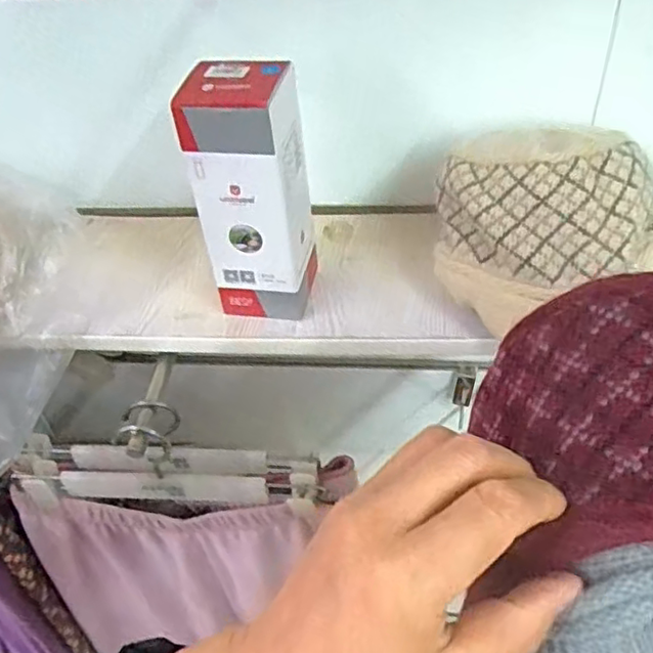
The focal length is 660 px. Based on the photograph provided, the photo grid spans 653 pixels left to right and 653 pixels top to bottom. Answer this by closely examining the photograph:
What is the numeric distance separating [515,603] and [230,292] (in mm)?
401

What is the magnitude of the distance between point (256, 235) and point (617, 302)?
12.86 inches

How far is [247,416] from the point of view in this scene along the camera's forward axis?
1.070m

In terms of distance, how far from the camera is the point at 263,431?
1.080 meters

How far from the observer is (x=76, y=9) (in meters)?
0.629

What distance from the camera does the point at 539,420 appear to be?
0.298 meters

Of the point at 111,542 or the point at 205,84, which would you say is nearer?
the point at 205,84

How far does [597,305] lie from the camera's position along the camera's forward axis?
0.291m

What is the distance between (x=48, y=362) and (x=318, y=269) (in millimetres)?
269

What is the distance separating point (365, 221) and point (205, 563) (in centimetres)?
40.1

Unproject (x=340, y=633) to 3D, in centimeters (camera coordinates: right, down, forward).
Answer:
(0.5, 11.3, 24.4)

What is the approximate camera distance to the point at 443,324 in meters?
0.593

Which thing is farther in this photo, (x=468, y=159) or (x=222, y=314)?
(x=222, y=314)

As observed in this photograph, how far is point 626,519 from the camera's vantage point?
256 millimetres

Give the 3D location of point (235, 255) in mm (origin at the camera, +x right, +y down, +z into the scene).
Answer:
(-78, -61, 566)

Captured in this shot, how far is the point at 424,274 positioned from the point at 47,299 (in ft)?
1.156

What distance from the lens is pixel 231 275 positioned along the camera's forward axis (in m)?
0.584

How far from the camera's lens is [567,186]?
1.671 ft

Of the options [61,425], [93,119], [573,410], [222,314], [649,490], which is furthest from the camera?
[61,425]

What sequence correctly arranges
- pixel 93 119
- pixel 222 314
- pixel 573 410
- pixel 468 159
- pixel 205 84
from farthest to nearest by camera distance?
pixel 93 119
pixel 222 314
pixel 468 159
pixel 205 84
pixel 573 410

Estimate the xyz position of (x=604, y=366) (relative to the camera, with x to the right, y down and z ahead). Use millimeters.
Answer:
(118, 17, 281)

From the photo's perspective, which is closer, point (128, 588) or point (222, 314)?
point (222, 314)

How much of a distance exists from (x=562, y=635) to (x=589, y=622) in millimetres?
15
